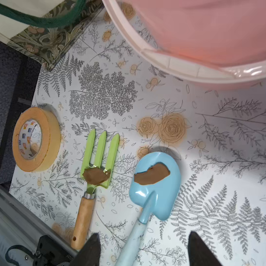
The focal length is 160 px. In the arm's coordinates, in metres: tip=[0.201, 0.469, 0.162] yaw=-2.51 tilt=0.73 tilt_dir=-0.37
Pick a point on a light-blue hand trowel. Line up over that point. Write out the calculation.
Light-blue hand trowel: pixel (155, 189)
Going straight down, the gripper lands at: (189, 201)
Gap right in the image ≈ -0.046 m
Gap up in the image ≈ 0.014 m
Image right, in the arm's axes = (cos(yaw), sin(yaw)) = (cos(-2.51), sin(-2.51)) = (-0.807, -0.590)
Image up, in the arm's axes = (-sin(yaw), cos(yaw)) = (0.590, -0.807)
Move = gap right × image right + gap up × image up = -0.046 × (-0.807, -0.590) + 0.014 × (0.590, -0.807) = (0.045, 0.016) m
New position = tip + move = (0.201, 0.469) + (0.045, 0.016) = (0.246, 0.485) m
Length of the move = √(0.045² + 0.016²) = 0.048 m
Lined up before the move (within 0.02 m)? 0.048 ≥ 0.02, so no
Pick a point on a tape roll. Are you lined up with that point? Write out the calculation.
Tape roll: pixel (36, 139)
Going straight down, the gripper lands at: (189, 201)
Gap right in the image ≈ -0.324 m
Gap up in the image ≈ 0.099 m
Image right, in the arm's axes = (cos(yaw), sin(yaw)) = (cos(-2.51), sin(-2.51)) = (-0.807, -0.590)
Image up, in the arm's axes = (-sin(yaw), cos(yaw)) = (0.590, -0.807)
Move = gap right × image right + gap up × image up = -0.324 × (-0.807, -0.590) + 0.099 × (0.590, -0.807) = (0.320, 0.111) m
New position = tip + move = (0.201, 0.469) + (0.320, 0.111) = (0.521, 0.580) m
Length of the move = √(0.320² + 0.111²) = 0.339 m
Lined up (within 0.02 m)? 0.339 ≥ 0.02, so no
